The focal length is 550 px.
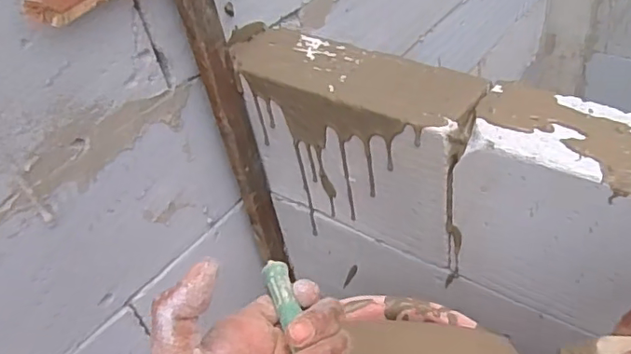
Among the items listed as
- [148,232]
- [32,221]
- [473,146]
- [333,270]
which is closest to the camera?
[473,146]

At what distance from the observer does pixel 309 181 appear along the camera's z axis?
690 mm

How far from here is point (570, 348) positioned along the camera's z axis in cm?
34.5

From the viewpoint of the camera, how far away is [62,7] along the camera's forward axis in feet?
1.576

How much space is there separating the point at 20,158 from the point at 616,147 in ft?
1.701

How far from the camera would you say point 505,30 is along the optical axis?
136.7cm

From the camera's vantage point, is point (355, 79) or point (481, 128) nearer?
point (481, 128)

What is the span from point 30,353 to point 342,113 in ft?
1.333

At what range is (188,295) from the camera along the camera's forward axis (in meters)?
0.255

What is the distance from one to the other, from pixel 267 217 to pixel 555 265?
0.400 meters

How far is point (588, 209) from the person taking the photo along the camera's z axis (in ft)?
1.439

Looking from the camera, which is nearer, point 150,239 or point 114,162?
point 114,162

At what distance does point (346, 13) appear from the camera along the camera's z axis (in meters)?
0.820

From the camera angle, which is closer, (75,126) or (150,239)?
(75,126)

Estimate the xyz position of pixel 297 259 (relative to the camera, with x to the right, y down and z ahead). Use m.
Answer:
(-0.022, 0.124, 0.824)

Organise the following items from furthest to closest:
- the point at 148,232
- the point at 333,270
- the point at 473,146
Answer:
the point at 333,270
the point at 148,232
the point at 473,146

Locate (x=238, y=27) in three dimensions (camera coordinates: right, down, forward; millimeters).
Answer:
(-89, -179, 669)

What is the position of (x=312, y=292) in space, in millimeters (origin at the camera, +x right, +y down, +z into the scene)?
(0, 67, 318)

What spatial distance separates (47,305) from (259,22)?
396mm

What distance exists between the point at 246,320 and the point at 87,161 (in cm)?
34.3

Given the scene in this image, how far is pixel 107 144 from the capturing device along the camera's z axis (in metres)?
0.587

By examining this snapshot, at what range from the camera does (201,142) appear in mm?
683

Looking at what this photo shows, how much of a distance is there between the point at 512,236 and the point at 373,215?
18.1 centimetres
